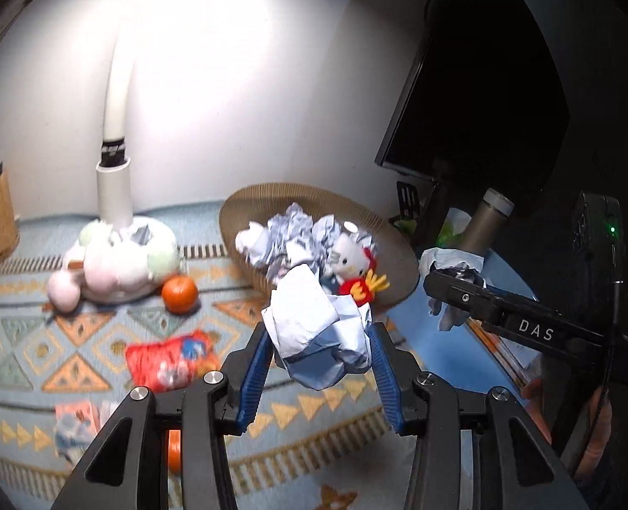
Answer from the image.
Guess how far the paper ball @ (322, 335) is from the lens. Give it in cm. 10.1 cm
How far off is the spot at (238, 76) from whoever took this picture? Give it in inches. 11.3 in
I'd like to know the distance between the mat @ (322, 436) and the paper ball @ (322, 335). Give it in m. 0.155 m
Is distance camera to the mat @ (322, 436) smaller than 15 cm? no
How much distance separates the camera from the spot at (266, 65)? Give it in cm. 29.2 cm
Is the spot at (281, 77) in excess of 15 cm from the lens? yes
